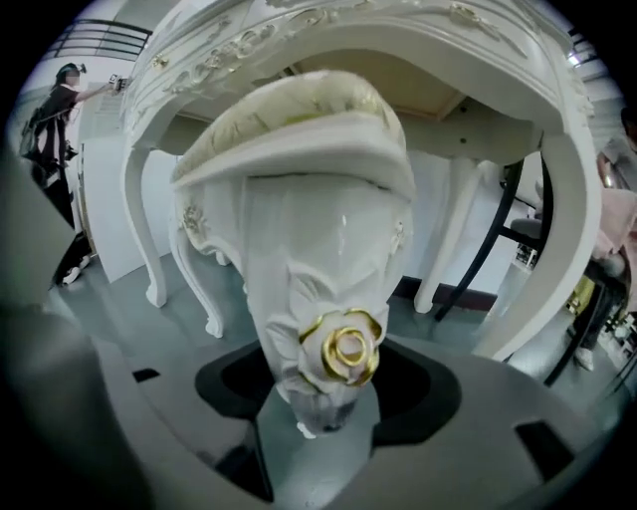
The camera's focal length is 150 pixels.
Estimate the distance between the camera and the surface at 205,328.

about 0.398 meters

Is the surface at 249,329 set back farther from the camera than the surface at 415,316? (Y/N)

N

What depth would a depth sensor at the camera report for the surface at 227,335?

about 0.392 meters

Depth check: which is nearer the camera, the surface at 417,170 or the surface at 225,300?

the surface at 417,170

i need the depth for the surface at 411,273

about 0.536 meters

